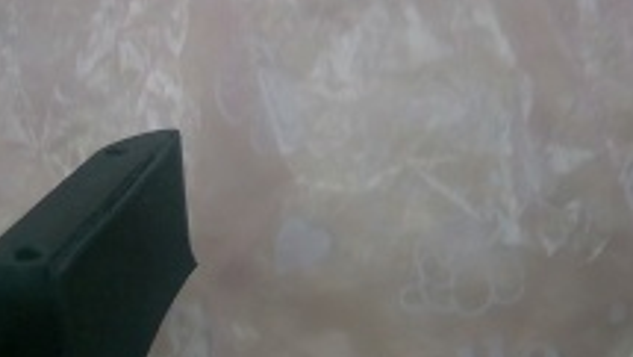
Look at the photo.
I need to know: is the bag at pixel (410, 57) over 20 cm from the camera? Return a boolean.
False
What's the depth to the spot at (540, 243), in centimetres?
12
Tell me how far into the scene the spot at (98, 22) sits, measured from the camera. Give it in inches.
5
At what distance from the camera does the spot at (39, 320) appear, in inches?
3
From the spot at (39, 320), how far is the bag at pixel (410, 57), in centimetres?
9
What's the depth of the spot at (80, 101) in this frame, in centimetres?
13
